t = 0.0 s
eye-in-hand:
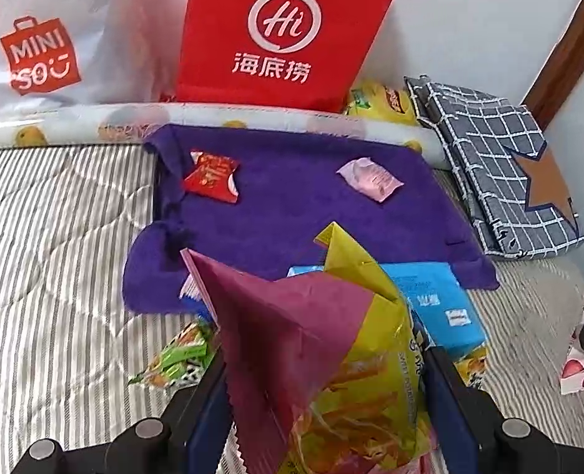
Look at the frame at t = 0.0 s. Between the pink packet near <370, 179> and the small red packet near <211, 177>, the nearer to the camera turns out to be the small red packet.
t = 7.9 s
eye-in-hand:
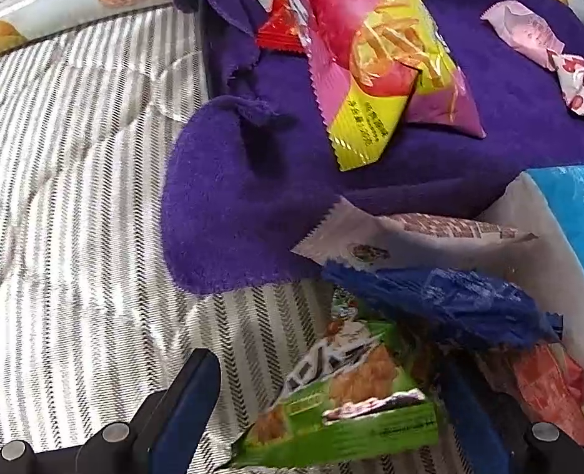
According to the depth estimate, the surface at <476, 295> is 8.7 cm from the camera.
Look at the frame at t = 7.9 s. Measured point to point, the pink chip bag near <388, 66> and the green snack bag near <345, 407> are 12.6 cm apart.
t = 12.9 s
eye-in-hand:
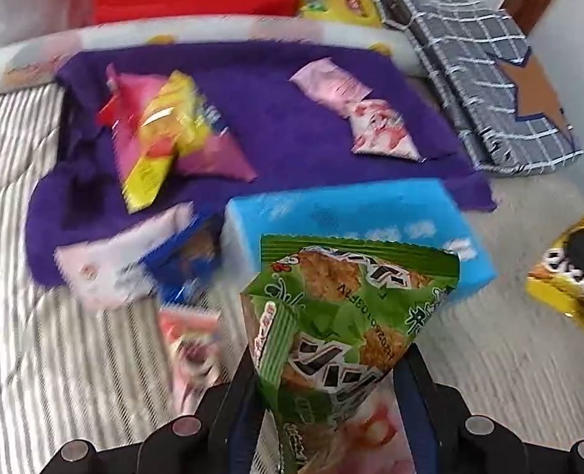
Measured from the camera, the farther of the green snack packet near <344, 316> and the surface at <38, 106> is the surface at <38, 106>.
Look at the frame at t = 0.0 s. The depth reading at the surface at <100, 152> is 40.1 cm.
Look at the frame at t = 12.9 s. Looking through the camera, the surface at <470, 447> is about 6.3 cm away.
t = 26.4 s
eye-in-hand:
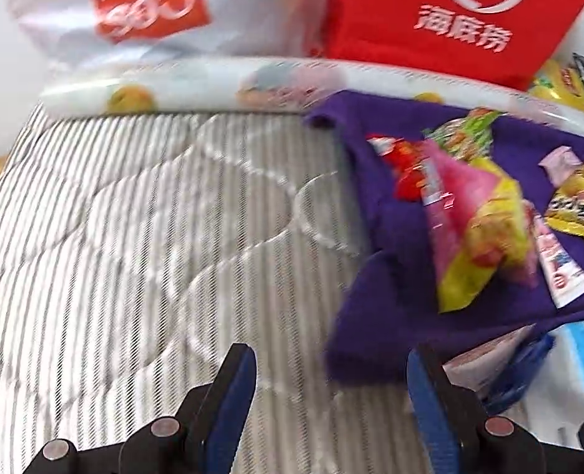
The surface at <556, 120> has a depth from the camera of 31.9 cm.
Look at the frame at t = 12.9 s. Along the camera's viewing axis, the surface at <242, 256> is 19.2 cm out.
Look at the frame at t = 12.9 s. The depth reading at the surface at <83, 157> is 24.5 cm.
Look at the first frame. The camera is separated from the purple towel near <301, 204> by 41.3 cm.
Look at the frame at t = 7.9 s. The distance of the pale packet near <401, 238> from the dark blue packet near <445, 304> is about 2.2 cm.
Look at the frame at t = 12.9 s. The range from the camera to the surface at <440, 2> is 47.2 cm.
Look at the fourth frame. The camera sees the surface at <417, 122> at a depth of 30.1 cm.
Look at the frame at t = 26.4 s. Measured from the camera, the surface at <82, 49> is 25.5 cm away.
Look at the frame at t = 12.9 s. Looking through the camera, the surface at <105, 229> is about 19.6 cm away.
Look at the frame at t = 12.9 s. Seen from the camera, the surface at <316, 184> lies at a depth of 29.8 cm.
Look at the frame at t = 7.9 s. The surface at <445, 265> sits 10.2 cm from the camera.
